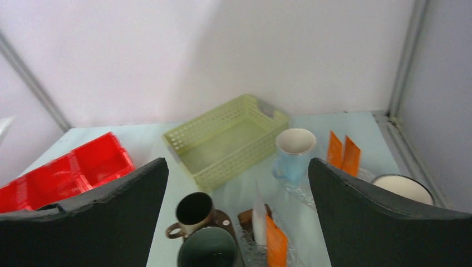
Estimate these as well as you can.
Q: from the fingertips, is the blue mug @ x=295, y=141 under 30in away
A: Yes
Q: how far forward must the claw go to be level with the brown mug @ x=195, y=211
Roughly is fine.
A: Close to 9cm.
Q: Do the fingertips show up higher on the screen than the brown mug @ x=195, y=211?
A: Yes.
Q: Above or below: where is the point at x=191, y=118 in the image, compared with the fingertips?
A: The point at x=191, y=118 appears above the fingertips in the image.
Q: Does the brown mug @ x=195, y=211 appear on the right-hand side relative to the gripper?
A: No
